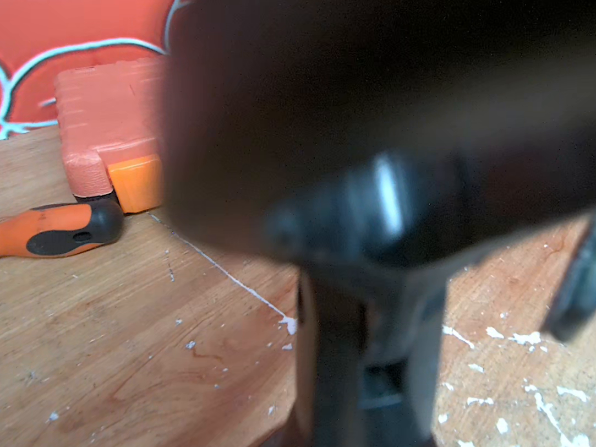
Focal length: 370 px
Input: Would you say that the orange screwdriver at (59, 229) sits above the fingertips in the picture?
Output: yes
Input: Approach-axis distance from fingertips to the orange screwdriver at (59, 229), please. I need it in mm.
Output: 142
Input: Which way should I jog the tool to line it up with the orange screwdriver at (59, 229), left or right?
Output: left
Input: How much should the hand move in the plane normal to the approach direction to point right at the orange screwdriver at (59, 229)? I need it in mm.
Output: left 193 / down 47
